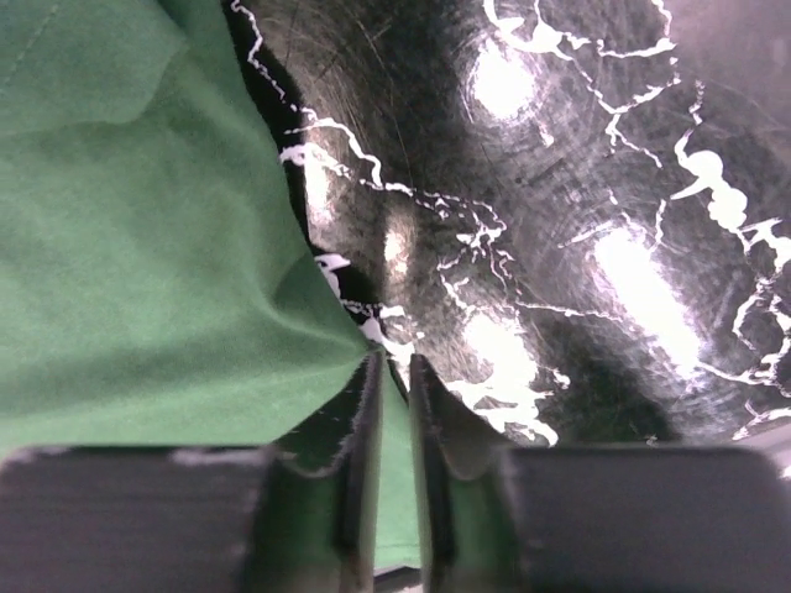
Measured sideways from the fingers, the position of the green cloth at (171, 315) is 0.069 m to the left.
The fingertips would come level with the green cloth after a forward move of 0.012 m.
